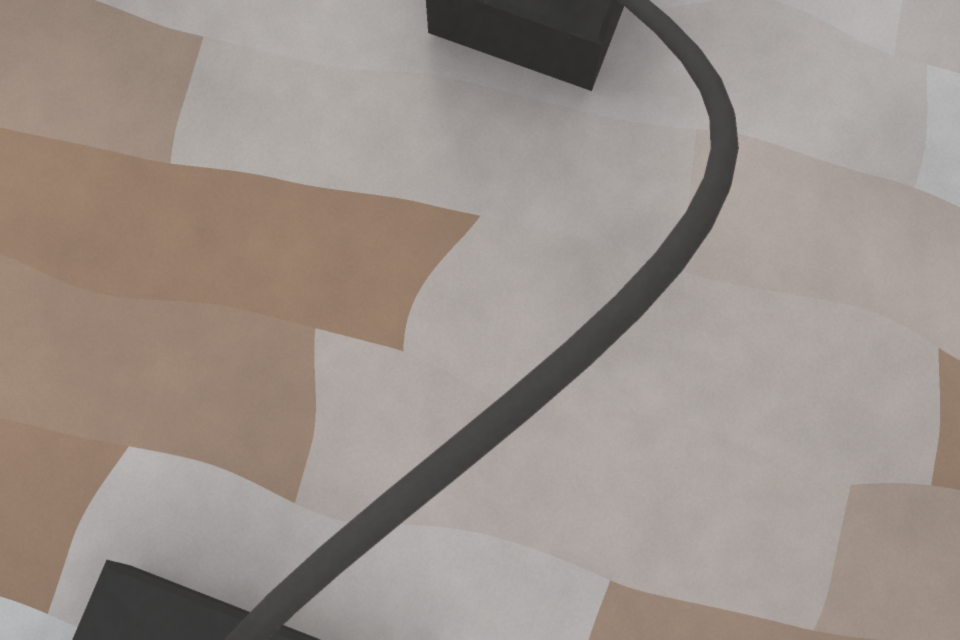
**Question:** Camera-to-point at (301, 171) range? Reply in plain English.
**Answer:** About 0.474m.

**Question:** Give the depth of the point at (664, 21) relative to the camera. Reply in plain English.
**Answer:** About 0.375m.

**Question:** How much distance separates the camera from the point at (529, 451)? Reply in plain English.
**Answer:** Approximately 0.455m.

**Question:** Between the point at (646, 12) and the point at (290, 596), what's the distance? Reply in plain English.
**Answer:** Looks like 0.206m.

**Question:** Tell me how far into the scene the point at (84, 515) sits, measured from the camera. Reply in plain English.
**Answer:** Estimated at 0.450m.

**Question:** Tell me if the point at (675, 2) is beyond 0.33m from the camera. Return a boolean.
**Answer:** True

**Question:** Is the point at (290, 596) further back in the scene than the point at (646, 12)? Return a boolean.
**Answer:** False

